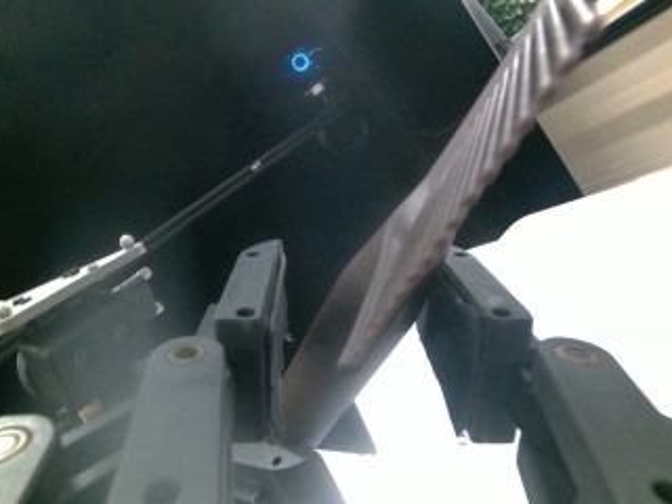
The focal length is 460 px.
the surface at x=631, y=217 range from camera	405 millimetres.
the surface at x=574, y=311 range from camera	344 millimetres.
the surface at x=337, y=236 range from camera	1511 millimetres.
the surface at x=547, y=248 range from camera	463 millimetres.
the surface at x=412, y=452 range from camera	331 millimetres.
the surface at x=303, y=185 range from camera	1484 millimetres.
